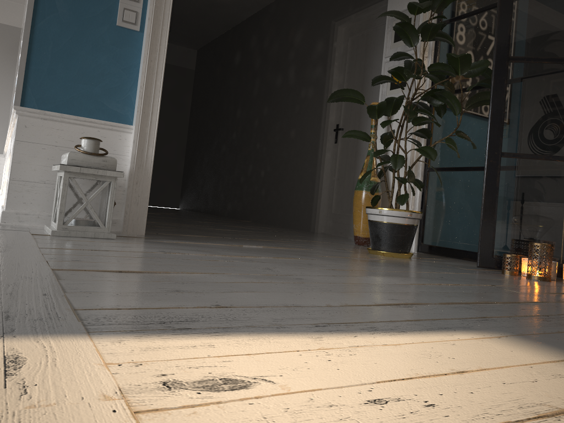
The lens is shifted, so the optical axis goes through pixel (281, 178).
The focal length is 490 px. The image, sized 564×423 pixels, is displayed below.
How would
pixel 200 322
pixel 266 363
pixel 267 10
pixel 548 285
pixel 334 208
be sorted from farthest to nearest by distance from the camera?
pixel 267 10 > pixel 334 208 > pixel 548 285 > pixel 200 322 > pixel 266 363

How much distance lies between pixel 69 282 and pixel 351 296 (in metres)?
0.75

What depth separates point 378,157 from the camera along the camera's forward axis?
3179 mm

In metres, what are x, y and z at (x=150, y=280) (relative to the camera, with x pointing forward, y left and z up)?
(1.36, 0.37, -0.28)

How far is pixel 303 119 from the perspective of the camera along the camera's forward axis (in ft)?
18.4

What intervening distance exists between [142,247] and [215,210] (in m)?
5.47

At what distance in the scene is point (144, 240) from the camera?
7.87 ft

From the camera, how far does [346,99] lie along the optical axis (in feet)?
10.8

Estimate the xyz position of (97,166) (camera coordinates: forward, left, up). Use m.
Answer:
(2.31, 0.87, 0.05)

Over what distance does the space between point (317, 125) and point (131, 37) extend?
2906 mm

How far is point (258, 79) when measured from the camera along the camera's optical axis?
22.1 feet

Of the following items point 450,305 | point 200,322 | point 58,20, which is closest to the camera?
point 200,322

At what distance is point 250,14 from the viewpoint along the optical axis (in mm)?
7153

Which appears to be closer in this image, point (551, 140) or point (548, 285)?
point (548, 285)

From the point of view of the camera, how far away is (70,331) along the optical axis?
789 mm

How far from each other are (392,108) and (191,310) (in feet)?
7.93

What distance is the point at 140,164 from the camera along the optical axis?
2694 mm

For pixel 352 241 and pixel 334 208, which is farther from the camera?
pixel 334 208

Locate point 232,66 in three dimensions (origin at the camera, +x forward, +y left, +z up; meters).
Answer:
(7.59, 0.77, 1.73)

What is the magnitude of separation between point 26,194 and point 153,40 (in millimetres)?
1059

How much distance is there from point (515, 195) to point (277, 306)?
2.06m

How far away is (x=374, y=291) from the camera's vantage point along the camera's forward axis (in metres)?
1.56

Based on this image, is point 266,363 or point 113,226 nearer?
point 266,363
